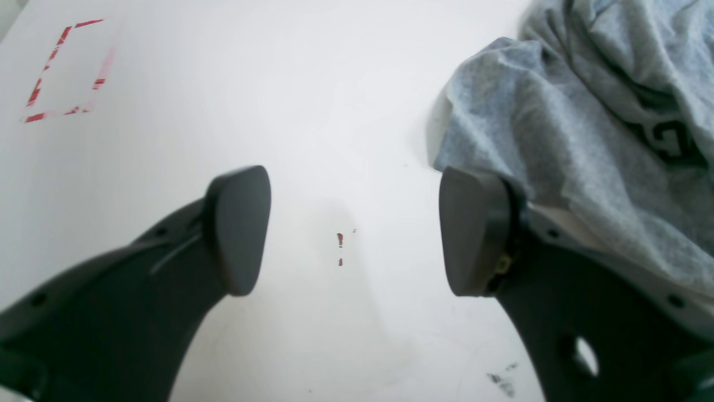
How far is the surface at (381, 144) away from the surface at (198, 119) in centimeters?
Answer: 16.3 centimeters.
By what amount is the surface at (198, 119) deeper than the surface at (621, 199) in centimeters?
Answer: 6.8 centimeters.
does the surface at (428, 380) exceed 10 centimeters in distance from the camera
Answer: Yes.
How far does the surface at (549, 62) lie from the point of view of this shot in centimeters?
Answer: 24.4 centimeters.
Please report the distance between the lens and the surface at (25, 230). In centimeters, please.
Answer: 23.0 centimeters.
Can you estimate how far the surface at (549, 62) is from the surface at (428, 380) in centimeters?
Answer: 25.3 centimeters.
